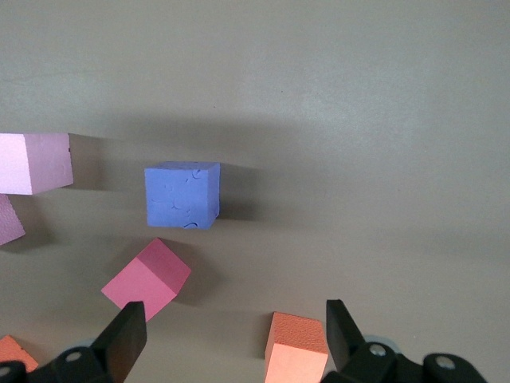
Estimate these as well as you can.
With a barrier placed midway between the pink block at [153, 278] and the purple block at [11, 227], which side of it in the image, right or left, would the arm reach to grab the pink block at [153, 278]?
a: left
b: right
b
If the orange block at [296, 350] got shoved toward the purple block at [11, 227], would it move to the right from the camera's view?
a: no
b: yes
a
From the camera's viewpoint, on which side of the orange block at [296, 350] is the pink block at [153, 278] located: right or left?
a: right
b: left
b
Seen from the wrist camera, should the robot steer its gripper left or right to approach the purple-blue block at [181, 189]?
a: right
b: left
b
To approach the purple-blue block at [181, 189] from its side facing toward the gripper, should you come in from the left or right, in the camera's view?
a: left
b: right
b
